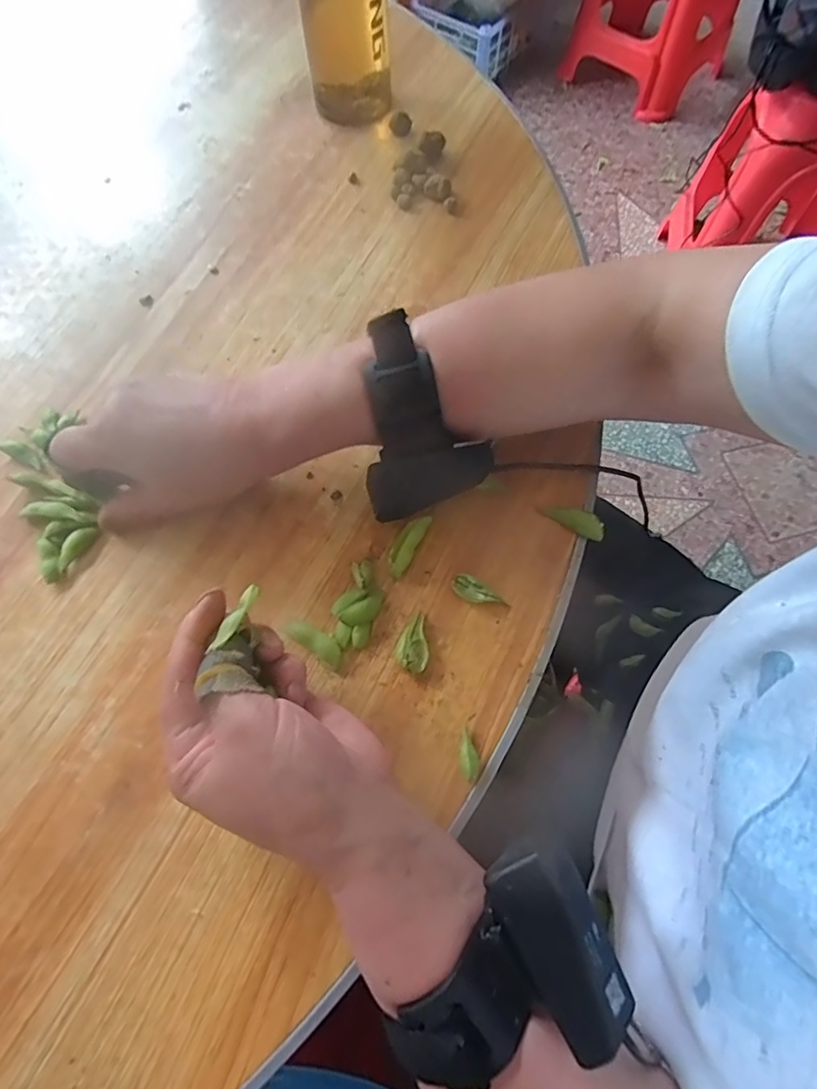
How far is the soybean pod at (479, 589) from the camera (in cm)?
31.3
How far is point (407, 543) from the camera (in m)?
0.321
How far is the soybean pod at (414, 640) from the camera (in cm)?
30.4
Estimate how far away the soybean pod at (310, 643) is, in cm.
30.4
